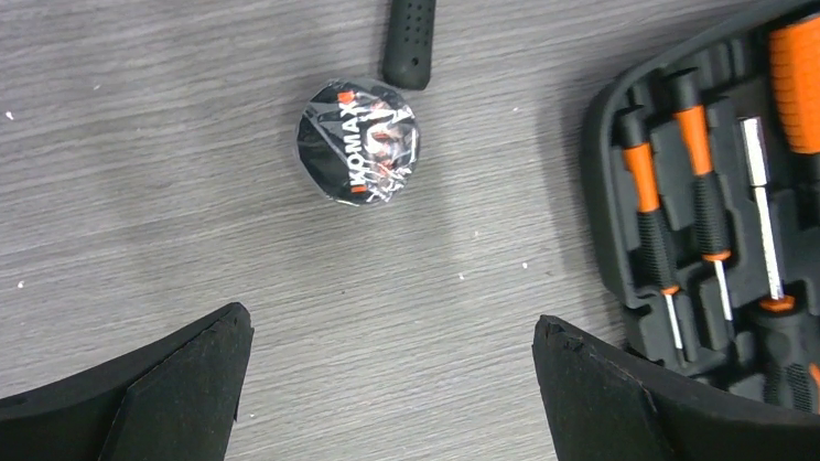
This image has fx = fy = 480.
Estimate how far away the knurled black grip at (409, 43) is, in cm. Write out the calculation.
Real size ~ 1.9 cm
Endpoints: (385, 42), (432, 45)
Size in pixels = sqrt((432 - 385)**2 + (45 - 42)**2) = 47 px
Depth = focal length * real size / size in pixels = 480 * 1.9 / 47 = 19.4 cm
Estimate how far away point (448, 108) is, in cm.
22.3
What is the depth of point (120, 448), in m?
0.079
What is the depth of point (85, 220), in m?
0.209
